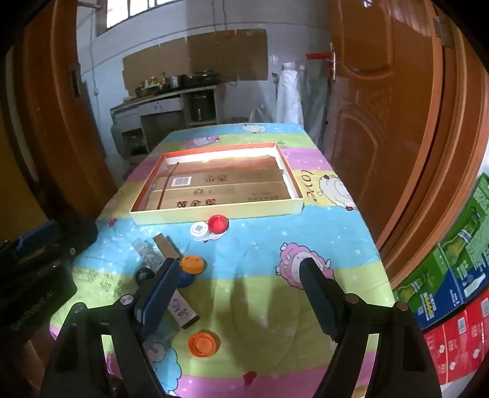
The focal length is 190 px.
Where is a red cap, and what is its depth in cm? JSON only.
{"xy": [218, 224], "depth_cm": 29.8}
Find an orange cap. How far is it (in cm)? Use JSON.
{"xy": [202, 346], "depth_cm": 16.4}
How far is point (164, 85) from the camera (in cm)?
144.9
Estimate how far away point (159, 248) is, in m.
0.256
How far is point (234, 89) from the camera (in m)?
1.846
